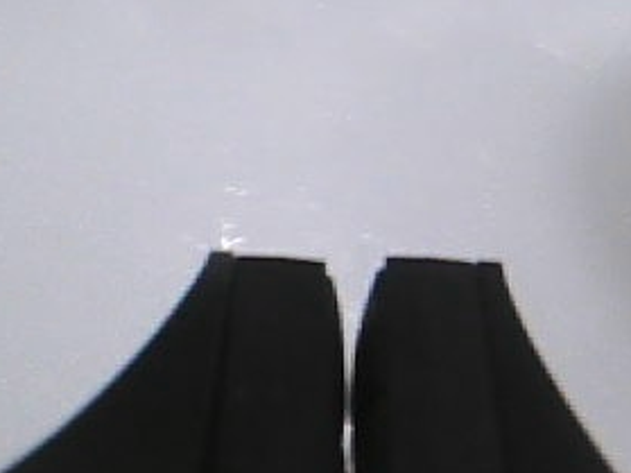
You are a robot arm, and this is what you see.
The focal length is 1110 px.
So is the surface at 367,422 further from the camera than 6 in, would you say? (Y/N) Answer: N
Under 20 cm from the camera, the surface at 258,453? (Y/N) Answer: Y
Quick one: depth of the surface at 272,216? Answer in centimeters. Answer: 50 cm
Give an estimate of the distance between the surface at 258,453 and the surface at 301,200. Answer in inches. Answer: 17 in
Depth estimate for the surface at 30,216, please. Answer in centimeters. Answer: 51 cm
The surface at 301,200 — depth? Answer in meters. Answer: 0.51 m
